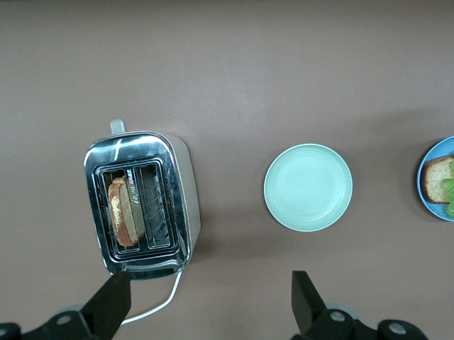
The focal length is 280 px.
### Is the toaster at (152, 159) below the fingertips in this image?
No.

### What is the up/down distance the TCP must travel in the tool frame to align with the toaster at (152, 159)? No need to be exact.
59mm up relative to the gripper axis.

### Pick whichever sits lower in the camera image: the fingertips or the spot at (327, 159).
In the camera image, the fingertips appear lower than the spot at (327, 159).

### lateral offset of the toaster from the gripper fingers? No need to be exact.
Estimate: 113mm left.

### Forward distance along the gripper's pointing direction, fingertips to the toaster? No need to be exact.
Approximately 281mm.

